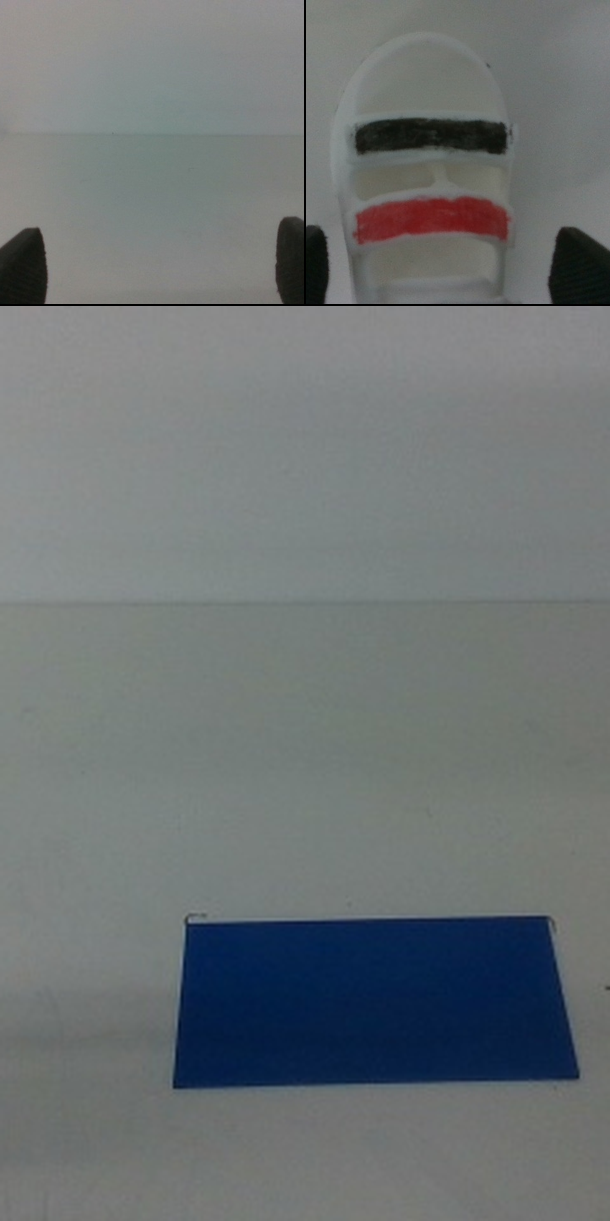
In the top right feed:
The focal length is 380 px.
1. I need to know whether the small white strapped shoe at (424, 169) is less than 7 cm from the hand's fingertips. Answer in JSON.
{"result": true}
